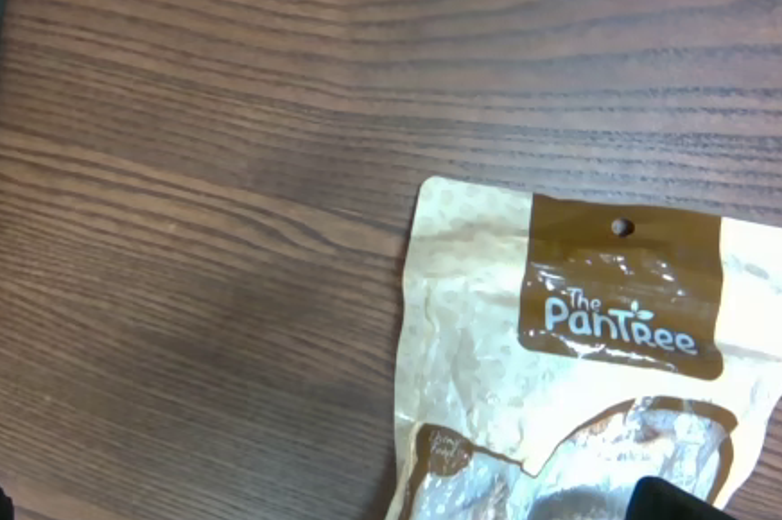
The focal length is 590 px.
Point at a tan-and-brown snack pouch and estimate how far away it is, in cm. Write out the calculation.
Location: (617, 329)
Endpoints: (398, 397), (757, 457)
Span in the image = √((757 − 398)² + (457 − 397)²) = 364 px
True span ≈ 13.6 cm
Depth = focal length × true span ÷ span in the image = 590 × 13.6 ÷ 364 = 22.0 cm
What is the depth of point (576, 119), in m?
0.227
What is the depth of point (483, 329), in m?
0.217
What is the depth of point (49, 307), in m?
0.274
